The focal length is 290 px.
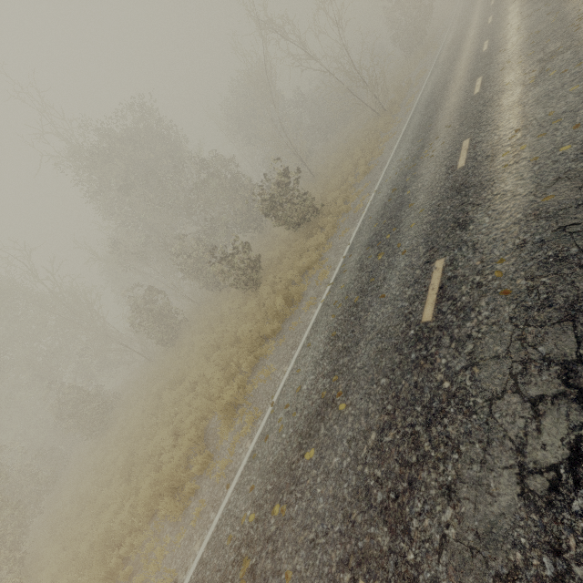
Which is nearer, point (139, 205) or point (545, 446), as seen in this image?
point (545, 446)

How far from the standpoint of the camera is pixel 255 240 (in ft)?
83.8

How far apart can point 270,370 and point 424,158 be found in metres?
8.45

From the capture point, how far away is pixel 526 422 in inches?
118

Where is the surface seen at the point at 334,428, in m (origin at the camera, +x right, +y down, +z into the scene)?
(0.72, 2.27, 4.82)

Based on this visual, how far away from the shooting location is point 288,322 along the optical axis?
382 inches

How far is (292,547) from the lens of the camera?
397 centimetres

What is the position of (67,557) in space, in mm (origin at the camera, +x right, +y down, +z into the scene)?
(-7168, 8512, 9344)

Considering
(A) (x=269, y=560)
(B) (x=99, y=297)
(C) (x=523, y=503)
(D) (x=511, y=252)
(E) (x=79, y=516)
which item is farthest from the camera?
(B) (x=99, y=297)

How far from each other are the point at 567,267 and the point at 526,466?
259 cm

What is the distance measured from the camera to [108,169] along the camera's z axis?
19.4 meters

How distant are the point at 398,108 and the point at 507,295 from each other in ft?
62.3

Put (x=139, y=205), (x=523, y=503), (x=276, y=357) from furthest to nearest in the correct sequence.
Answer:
(x=139, y=205) > (x=276, y=357) > (x=523, y=503)

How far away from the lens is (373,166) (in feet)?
47.6

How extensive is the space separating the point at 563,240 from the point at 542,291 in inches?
36.5

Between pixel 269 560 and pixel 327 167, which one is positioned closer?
pixel 269 560

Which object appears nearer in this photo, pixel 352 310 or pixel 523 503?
pixel 523 503

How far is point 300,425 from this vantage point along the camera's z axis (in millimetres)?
5547

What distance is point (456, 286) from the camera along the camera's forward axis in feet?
16.1

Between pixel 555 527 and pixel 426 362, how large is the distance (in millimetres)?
2147

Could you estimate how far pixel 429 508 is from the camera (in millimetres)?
3111

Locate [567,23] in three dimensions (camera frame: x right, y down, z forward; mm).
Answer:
(8165, -7923, 8609)
